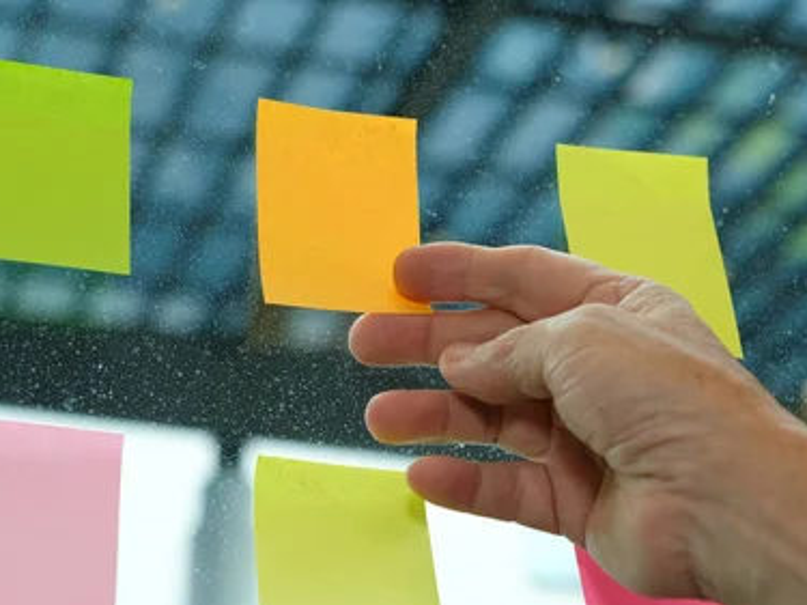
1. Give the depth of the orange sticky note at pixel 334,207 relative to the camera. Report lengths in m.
0.801 m
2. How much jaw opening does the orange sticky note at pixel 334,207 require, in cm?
7.3 cm
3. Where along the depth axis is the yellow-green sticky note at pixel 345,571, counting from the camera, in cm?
74.4 cm
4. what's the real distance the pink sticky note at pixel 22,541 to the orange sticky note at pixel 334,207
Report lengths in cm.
17.5 cm
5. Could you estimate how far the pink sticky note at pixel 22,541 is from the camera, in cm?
72.1 cm
